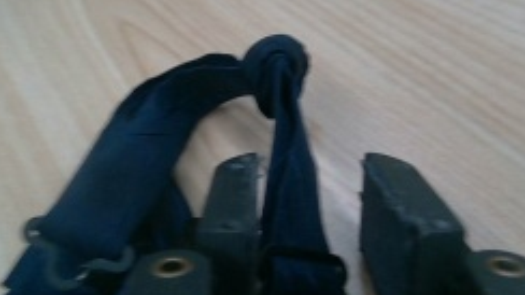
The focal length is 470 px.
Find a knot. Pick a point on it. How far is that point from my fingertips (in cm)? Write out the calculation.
Where the fingertips would meet: pixel (311, 197), depth ≈ 11.2 cm
Knot: pixel (274, 65), depth ≈ 11.3 cm
Ahead = object depth - fingertip depth = 11.3 - 11.2 = 0.1 cm
Right of the fingertips ≈ -0.9 cm
Down from the fingertips ≈ -3.2 cm
Distance = sqrt(ahead^2 + right^2 + down^2) = sqrt(0.1^2 + (-0.9)^2 + (-3.2)^2) = 3.3 cm
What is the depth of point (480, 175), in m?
0.120
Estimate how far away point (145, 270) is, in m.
0.068
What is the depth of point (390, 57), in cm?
14.8
